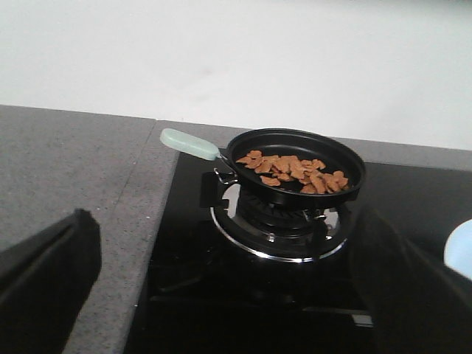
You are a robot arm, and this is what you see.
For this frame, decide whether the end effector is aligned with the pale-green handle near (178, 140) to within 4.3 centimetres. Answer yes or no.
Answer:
no
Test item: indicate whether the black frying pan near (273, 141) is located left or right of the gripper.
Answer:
right
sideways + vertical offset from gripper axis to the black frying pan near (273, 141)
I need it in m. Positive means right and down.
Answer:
[0.056, 0.076]
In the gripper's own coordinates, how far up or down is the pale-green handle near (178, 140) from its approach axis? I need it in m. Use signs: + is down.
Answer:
0.038
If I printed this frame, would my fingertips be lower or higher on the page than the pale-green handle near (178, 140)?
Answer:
lower
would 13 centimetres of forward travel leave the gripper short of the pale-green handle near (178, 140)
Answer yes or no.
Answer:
yes
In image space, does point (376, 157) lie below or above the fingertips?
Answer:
above
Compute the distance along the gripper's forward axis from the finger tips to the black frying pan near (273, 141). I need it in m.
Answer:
0.377
